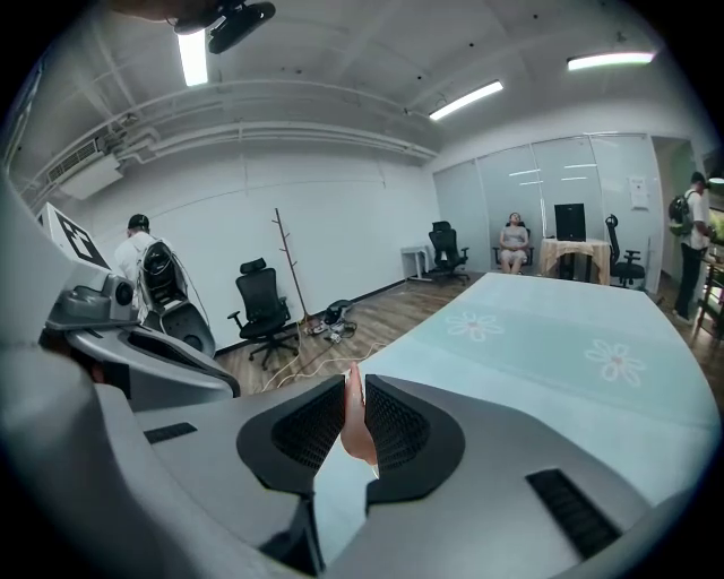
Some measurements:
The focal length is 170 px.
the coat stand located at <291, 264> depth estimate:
2.09 meters
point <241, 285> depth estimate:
1.74 meters
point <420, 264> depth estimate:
3.18 meters
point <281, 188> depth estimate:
2.01 meters
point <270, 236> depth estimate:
2.05 meters
